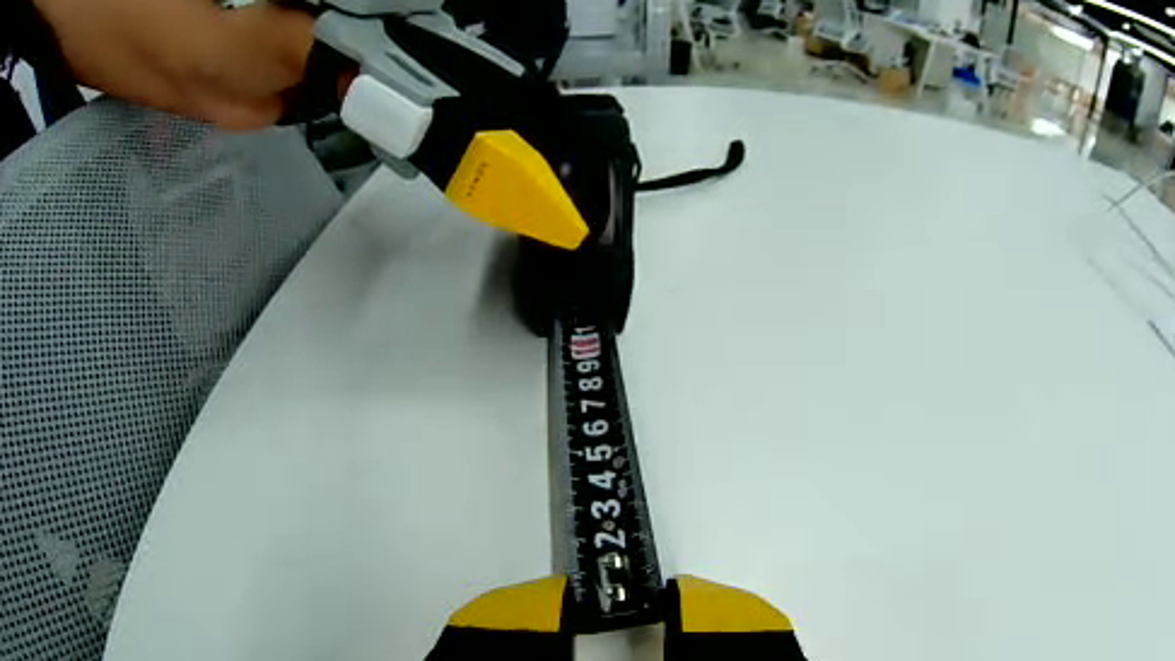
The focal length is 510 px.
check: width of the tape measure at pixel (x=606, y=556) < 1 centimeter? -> No
